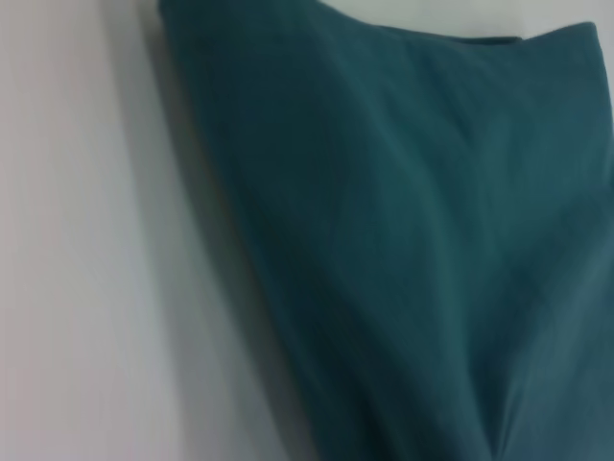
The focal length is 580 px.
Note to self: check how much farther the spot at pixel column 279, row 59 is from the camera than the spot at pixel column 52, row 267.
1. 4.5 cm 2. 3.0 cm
2. 3.0 cm
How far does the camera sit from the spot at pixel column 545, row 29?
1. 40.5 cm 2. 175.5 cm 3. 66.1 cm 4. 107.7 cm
1. 40.5 cm
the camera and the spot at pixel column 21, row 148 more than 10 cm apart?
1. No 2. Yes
2. Yes
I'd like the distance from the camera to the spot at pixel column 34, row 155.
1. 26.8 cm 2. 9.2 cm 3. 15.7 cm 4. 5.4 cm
3. 15.7 cm
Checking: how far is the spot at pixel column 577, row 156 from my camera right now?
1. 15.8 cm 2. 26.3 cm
2. 26.3 cm
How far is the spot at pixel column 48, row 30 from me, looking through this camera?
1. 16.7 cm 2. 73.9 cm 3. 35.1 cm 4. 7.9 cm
1. 16.7 cm
